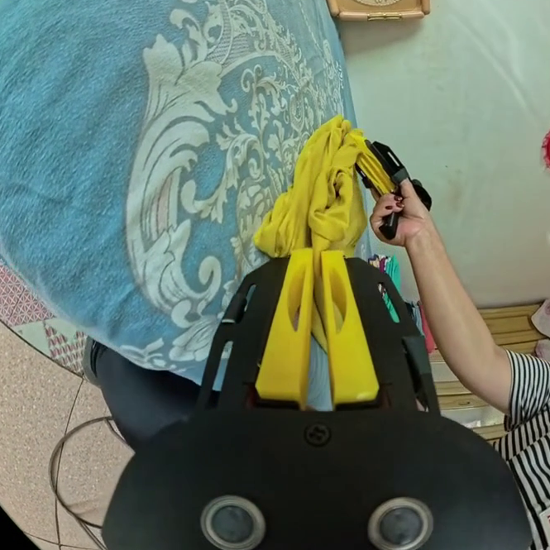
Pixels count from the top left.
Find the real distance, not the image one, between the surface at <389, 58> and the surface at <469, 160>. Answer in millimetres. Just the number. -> 896
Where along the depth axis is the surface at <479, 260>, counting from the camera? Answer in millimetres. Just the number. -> 1727
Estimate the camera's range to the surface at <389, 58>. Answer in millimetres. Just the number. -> 839
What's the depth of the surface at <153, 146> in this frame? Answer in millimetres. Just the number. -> 134
